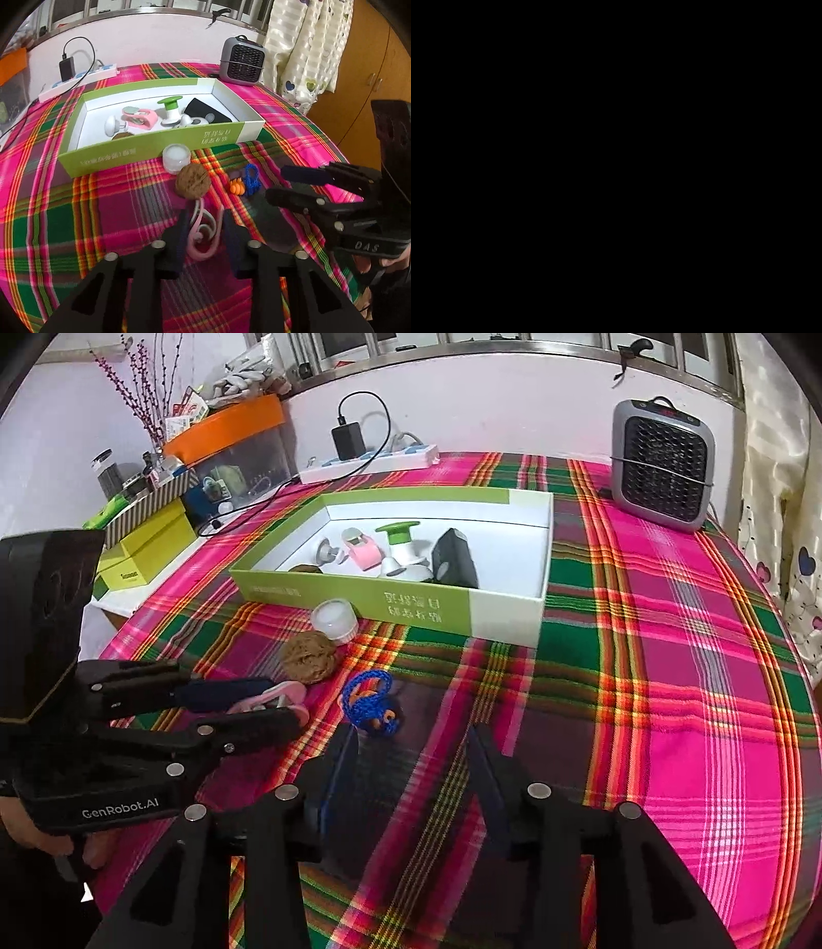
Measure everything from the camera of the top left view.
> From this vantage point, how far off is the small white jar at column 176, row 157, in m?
0.145 m
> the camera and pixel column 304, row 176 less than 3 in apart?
no
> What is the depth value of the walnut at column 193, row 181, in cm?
12.6 cm
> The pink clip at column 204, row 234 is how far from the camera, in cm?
12.0 cm
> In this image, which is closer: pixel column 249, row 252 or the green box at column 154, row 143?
pixel column 249, row 252
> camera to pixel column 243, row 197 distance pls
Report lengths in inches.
6.0 in
